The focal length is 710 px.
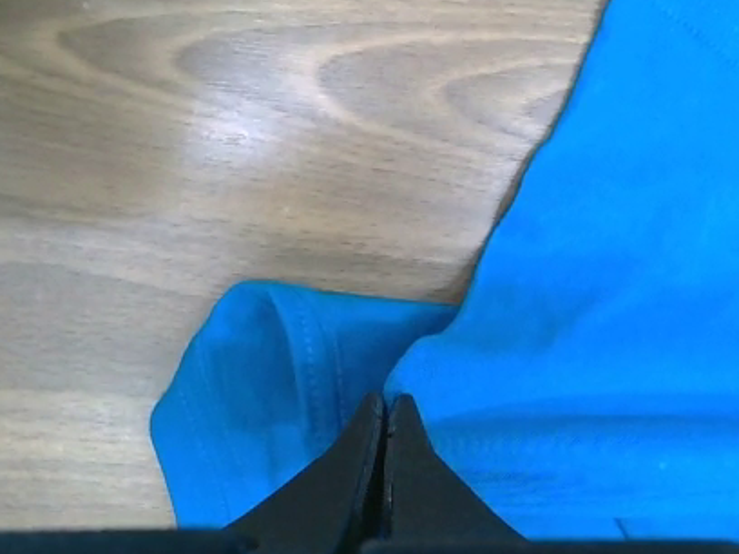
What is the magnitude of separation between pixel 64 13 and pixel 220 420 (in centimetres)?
10.9

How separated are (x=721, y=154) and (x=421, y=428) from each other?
13.8cm

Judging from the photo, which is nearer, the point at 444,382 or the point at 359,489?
the point at 359,489

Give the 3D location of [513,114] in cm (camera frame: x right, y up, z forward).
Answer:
(4.0, 4.4, 19.5)

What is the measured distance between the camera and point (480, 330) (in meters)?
0.20

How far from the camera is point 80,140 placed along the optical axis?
0.18 m

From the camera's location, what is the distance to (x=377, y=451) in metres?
0.11

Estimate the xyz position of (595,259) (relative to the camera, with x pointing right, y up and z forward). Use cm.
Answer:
(6.5, 0.5, 20.0)

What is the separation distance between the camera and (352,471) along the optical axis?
0.10 metres

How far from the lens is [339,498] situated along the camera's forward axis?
0.09m

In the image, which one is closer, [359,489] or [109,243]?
[359,489]

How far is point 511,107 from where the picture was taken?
194mm

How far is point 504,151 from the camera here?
196mm

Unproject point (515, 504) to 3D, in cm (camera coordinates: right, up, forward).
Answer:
(4.2, -6.6, 19.9)

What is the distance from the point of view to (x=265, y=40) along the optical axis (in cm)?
18.7

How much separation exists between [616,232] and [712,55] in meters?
0.06

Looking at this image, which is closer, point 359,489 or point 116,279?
point 359,489

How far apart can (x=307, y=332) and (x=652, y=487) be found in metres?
0.11

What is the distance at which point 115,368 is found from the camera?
7.59 inches

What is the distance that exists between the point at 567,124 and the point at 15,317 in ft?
0.51

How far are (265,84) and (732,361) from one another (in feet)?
0.51
